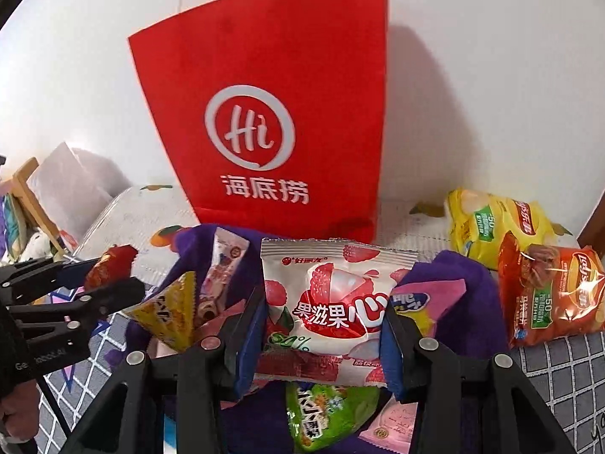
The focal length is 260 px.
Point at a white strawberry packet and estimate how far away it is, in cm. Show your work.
Position in the image: (327, 291)
Opposite edges: (321, 354), (341, 239)
Size in the image = sqrt((341 - 321)^2 + (354 - 239)^2) = 117 px
Physical size: about 4.7 cm
Distance = focal length * physical size / size in the image = 260 * 4.7 / 117 = 10.4 cm
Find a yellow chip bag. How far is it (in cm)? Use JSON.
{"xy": [480, 217], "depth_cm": 26.0}
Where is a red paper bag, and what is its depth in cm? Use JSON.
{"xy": [263, 86], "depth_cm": 17.4}
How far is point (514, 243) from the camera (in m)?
0.22
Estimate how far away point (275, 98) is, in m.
0.18
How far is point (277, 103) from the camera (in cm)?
18.3
